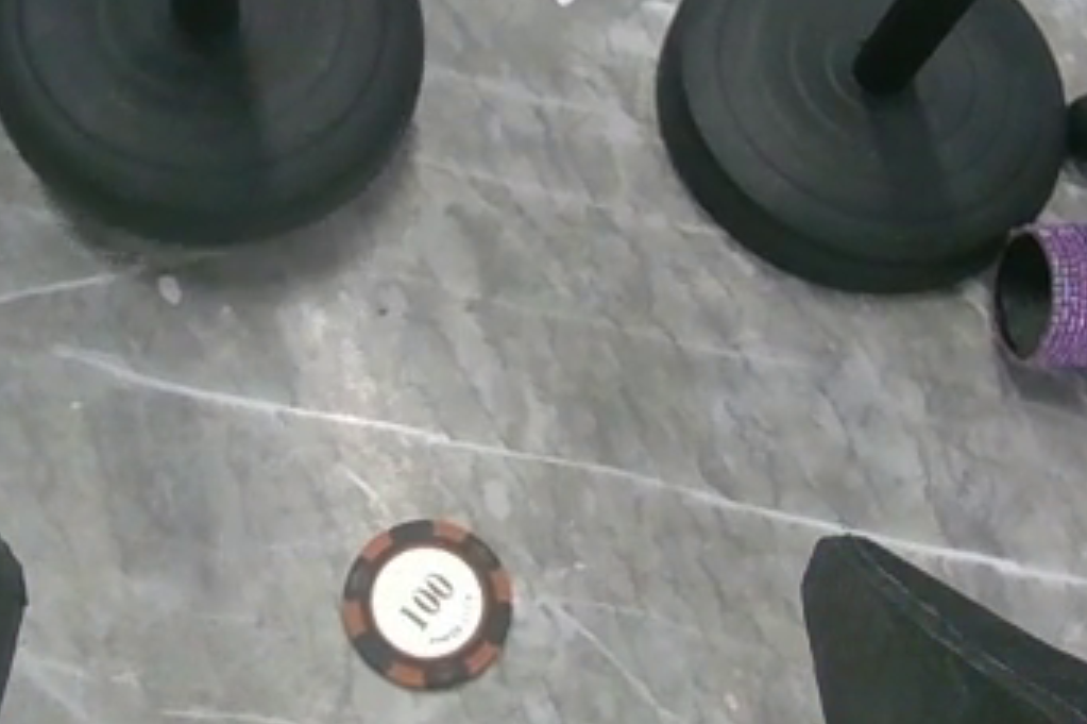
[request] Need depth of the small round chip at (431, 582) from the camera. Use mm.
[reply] 330mm
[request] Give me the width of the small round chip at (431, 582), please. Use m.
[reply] 0.040m
